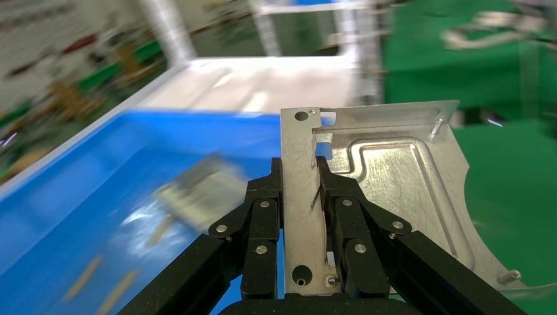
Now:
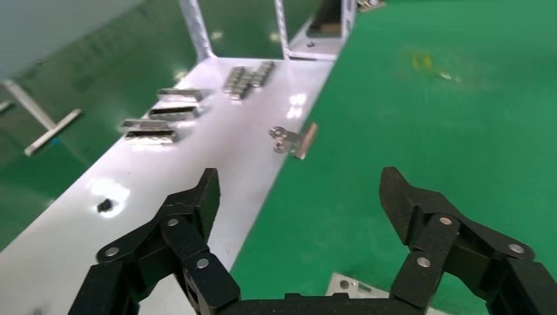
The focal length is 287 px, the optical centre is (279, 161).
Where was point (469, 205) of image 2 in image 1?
out of view
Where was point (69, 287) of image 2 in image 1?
out of view
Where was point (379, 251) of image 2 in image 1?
out of view
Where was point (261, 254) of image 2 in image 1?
out of view
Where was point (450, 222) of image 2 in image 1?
on the gripper
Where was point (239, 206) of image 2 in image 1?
out of view
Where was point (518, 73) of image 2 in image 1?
[542, 223]
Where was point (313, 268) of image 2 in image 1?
out of view
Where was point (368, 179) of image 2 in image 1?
out of view
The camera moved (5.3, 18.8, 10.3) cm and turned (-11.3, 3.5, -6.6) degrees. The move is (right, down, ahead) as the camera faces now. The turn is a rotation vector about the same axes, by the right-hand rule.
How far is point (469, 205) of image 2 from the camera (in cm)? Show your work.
Same point in image 1: out of view, so can't triangulate
Depth ≈ 29.1 cm
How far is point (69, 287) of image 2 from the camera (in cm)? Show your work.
Same point in image 1: out of view, so can't triangulate
Depth ≈ 40.8 cm
